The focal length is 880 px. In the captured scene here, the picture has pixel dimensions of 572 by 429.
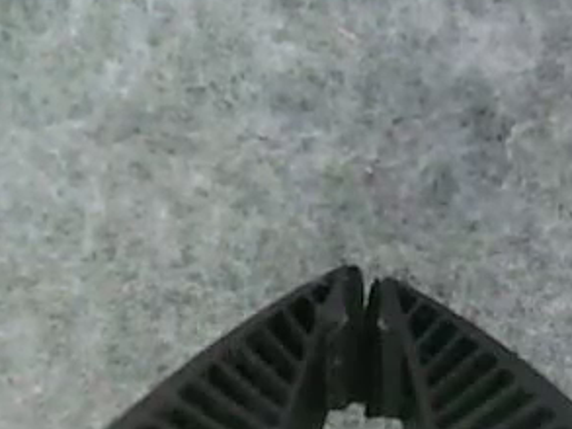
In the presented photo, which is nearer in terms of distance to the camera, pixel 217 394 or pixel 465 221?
pixel 217 394

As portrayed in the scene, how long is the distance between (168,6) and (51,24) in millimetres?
18

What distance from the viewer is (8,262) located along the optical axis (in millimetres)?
144

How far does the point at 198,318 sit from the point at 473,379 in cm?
5.2

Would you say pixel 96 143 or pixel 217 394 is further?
pixel 96 143

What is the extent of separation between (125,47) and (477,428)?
7.9cm

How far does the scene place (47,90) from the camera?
14.0 cm

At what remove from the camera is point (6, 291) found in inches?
5.68

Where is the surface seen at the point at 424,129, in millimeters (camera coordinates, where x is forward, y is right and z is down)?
(140, 22, -13)

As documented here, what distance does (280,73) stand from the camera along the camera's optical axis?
139mm

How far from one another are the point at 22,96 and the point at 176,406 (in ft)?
0.202

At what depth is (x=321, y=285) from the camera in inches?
5.01

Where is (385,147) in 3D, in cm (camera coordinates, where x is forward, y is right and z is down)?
(14.0, 1.6, -1.1)

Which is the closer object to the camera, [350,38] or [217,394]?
[217,394]

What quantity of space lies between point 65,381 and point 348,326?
0.164 ft

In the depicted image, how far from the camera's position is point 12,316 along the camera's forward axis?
14.5 centimetres

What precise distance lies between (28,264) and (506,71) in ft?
0.263

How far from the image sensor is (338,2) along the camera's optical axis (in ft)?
0.451

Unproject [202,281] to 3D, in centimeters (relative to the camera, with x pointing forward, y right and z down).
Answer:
(14.3, -1.3, 1.0)

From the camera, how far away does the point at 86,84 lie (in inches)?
5.51

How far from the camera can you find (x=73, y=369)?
14.5 cm
